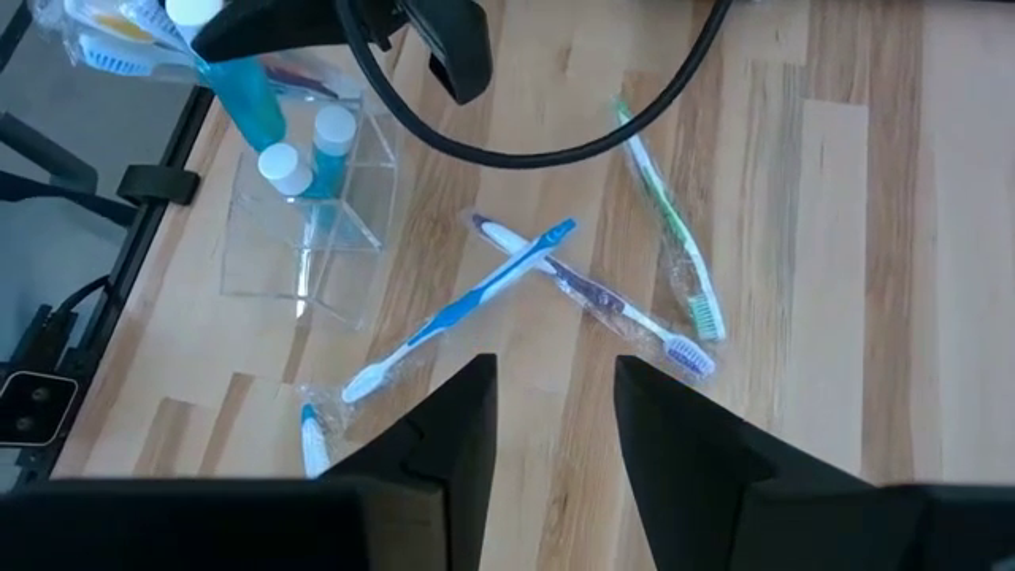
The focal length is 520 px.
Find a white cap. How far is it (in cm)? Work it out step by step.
Position in the image: (283, 168)
Opposite edges: (271, 184), (299, 156)
Span in the image = √((299 − 271)² + (184 − 156)²) = 40 px
True span ≈ 2.2 cm
Distance from the camera = focal length × true span ÷ span in the image = 520 × 2.2 ÷ 40 = 28.6 cm
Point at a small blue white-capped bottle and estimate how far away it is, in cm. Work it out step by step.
Position in the image: (337, 119)
Opposite edges: (329, 197), (337, 105)
Span in the image = √((337 − 329)² + (197 − 105)²) = 92 px
True span ≈ 5.2 cm
Distance from the camera = focal length × true span ÷ span in the image = 520 × 5.2 ÷ 92 = 29.4 cm
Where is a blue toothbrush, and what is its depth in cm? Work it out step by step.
Position in the image: (365, 383)
Opposite edges: (343, 400), (573, 221)
Span in the image = √((573 − 343)² + (400 − 221)²) = 291 px
True span ≈ 18.6 cm
Distance from the camera = focal length × true span ÷ span in the image = 520 × 18.6 ÷ 291 = 33.2 cm
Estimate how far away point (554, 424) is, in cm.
31.9
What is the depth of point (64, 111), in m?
1.39
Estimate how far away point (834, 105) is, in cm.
36.9
